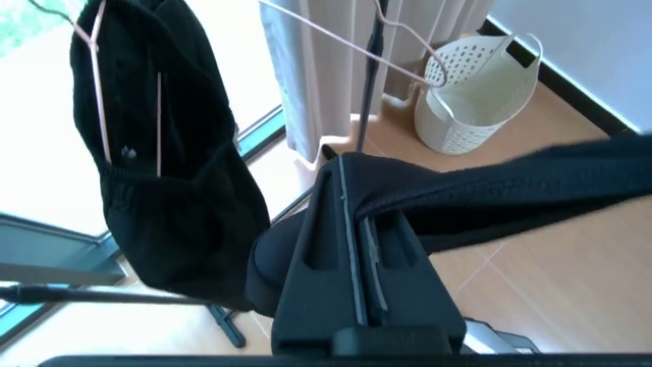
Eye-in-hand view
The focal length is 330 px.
Operator: the depth at point (489, 314)? (in meters)
Robot: 1.25
Operator: How far is point (601, 114) from me, looking through this camera? (in meters)
Robot: 1.46
Operator: Give me the range from the camera to point (50, 341). (in meters)
Robot: 1.31
